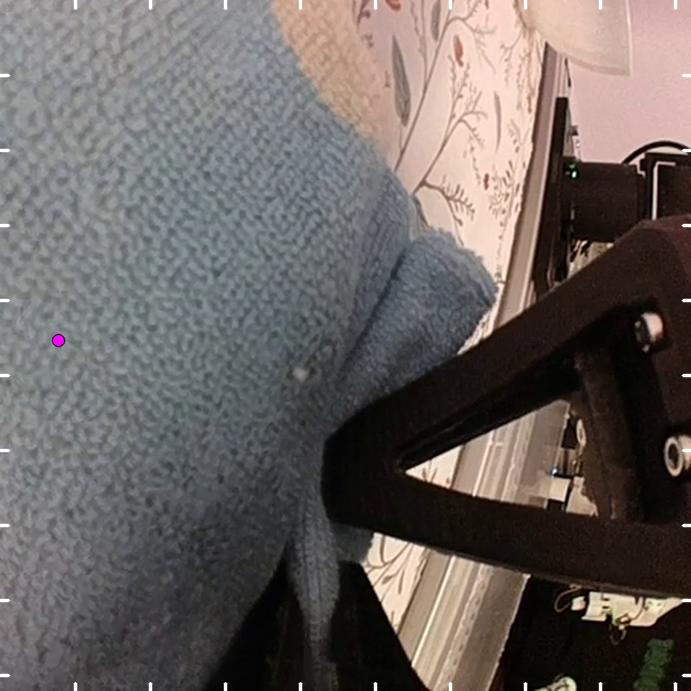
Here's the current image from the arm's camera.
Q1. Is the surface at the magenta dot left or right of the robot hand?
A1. Left.

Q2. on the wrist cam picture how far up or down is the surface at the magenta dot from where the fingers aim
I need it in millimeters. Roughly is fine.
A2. Up by 66 mm.

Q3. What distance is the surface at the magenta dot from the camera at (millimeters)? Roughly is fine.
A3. ~45 mm.

